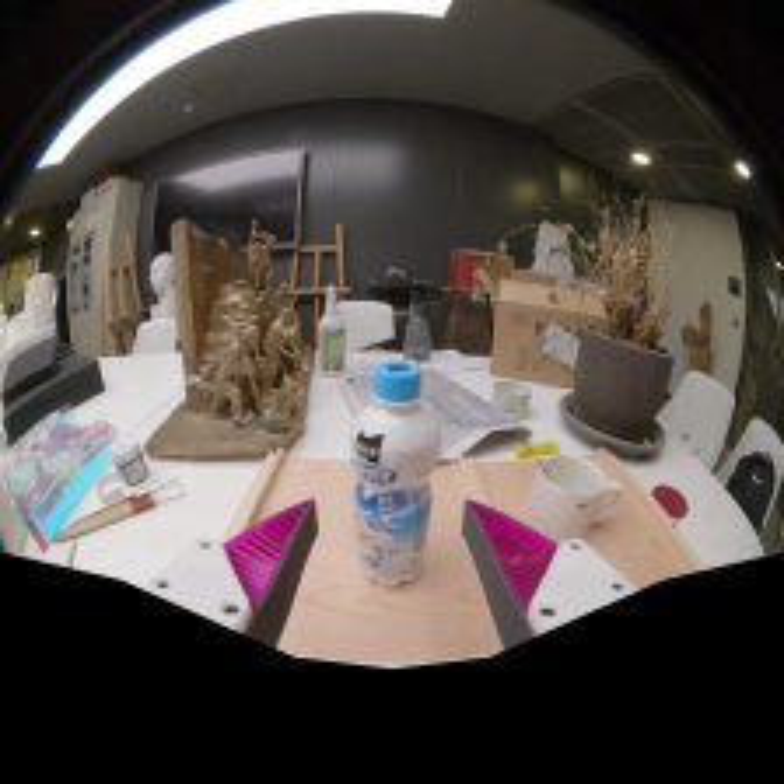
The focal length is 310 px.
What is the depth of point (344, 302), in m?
1.717
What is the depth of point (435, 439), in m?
0.204
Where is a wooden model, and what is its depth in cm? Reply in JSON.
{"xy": [239, 362], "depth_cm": 43.8}
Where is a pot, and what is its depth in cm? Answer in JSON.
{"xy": [621, 383], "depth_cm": 42.1}
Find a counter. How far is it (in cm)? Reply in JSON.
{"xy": [236, 481], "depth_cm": 37.8}
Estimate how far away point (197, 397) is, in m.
0.477
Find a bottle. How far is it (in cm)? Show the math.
Position in the image: (393, 477)
Opposite edges: (358, 474), (428, 474)
Span in pixels = 428 − 358 = 70 px
Actual span ≈ 4.7 cm
Depth = focal length × actual span ÷ span in pixels = 310 × 4.7 ÷ 70 = 20.8 cm
